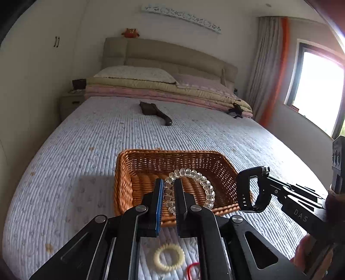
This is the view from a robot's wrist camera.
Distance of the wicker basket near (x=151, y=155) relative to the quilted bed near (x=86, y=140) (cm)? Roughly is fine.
The distance is about 26 centimeters.
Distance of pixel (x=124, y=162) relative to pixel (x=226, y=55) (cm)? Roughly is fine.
The distance is about 215 centimeters.
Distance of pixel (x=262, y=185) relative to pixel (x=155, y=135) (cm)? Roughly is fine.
The distance is about 44 centimeters.
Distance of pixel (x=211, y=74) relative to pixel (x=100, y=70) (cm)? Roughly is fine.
The distance is about 145 centimeters.
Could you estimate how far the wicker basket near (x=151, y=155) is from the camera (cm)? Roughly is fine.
I'd say 32 centimeters.
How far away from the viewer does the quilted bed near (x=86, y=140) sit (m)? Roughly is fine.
The quilted bed near (x=86, y=140) sits about 0.40 meters away.
